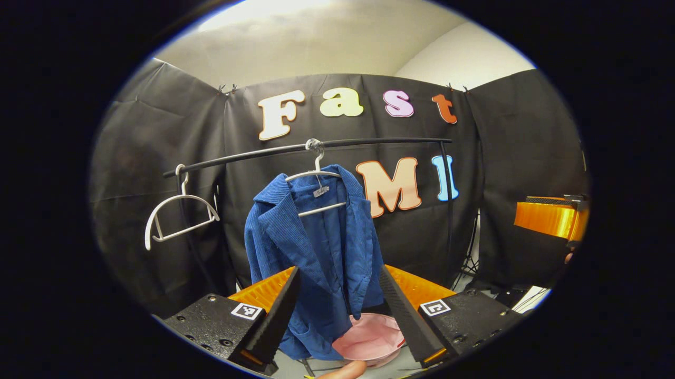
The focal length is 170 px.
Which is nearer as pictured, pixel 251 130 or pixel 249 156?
pixel 249 156

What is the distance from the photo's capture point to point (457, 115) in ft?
2.461

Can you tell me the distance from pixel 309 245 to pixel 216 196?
68.7 centimetres

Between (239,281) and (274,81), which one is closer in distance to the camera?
(239,281)

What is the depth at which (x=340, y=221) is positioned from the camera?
1.417 ft

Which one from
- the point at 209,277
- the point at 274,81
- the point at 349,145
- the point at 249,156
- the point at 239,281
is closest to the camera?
the point at 249,156

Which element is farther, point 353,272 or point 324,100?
point 324,100

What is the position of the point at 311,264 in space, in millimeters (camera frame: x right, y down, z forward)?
(-44, 145, 274)

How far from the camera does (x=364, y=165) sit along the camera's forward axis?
750 millimetres

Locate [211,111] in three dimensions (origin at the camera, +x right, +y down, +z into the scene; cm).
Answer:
(-69.5, -51.4, 62.9)

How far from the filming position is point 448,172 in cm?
46.7

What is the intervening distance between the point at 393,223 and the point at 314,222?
1.674 ft

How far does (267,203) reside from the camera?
0.259 metres

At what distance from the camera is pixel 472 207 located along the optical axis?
2.530 ft

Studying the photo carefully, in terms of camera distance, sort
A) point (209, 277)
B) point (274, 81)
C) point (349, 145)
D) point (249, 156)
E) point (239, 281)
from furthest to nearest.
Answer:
point (274, 81) → point (239, 281) → point (209, 277) → point (349, 145) → point (249, 156)

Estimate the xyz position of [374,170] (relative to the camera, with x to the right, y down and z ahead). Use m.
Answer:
(0.175, -0.118, 0.754)

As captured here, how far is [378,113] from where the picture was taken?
77.0cm

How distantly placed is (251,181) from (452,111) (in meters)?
1.263

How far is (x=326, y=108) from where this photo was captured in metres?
0.771

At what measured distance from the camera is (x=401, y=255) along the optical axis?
30.45 inches

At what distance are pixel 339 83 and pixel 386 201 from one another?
0.789 m

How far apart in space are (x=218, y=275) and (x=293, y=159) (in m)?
0.730
